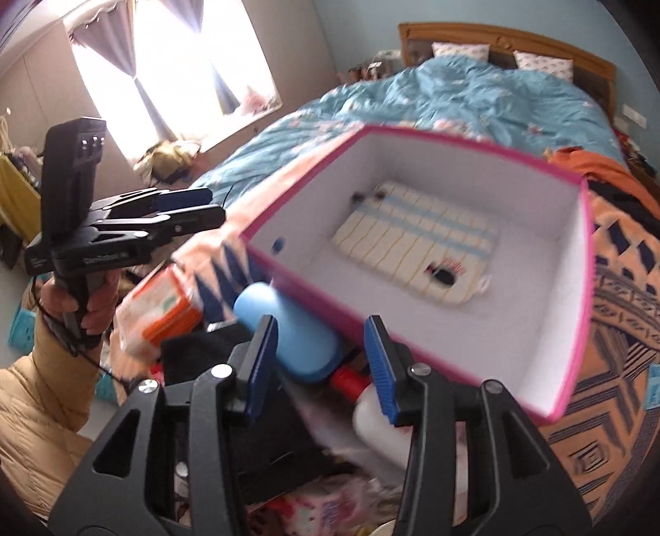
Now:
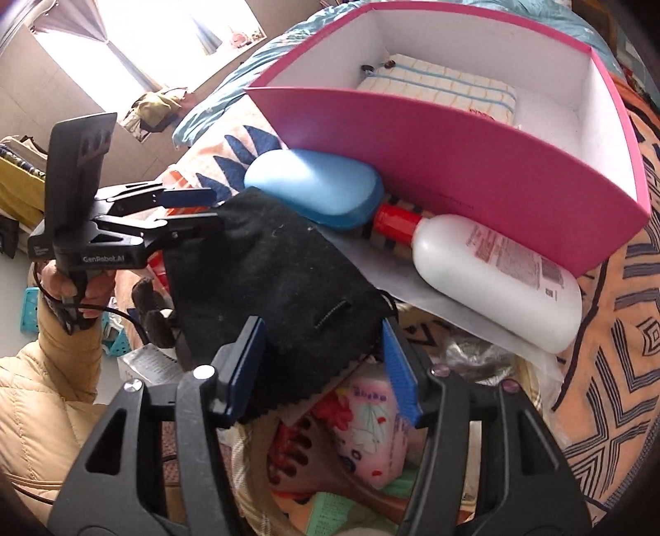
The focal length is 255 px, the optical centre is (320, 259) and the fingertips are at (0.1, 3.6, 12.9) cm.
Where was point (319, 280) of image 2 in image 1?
[276, 433]
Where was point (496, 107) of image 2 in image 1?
[469, 257]
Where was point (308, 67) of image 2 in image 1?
[298, 209]
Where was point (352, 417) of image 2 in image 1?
[294, 513]
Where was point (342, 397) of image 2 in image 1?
[288, 501]
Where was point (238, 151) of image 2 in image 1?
[231, 267]
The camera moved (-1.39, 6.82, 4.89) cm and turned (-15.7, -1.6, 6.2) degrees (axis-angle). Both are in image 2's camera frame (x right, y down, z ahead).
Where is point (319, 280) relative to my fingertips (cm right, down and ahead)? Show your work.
Same point in image 1: (276, 433)
Lens distortion: too large to triangulate
Depth ≈ 13.6 cm
Right of the camera = (x - centre x) · depth / focal length = (319 - 320) · 13.6 / 255 = -0.1 cm
Down from the camera = (y - centre y) · depth / focal length = (280 - 259) · 13.6 / 255 = 1.1 cm
Offset = (right, down, depth) - fingertips = (-0.1, 1.1, 13.6) - (0.1, 3.6, 12.9) = (-0.2, -2.5, 0.7) cm
Is that point where the fingertips would close? no
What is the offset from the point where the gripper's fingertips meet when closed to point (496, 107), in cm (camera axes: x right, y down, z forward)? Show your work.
Same point in image 1: (469, 257)
Lens distortion: too large to triangulate
Depth ≈ 17.7 cm
Right of the camera ≈ 17.9 cm
Down from the camera ≈ -15.5 cm
Offset = (right, down, depth) - fingertips = (17.9, -15.5, 17.7) - (0.1, 3.6, 12.9) = (17.8, -19.1, 4.8) cm
Is that point where the fingertips would close? no
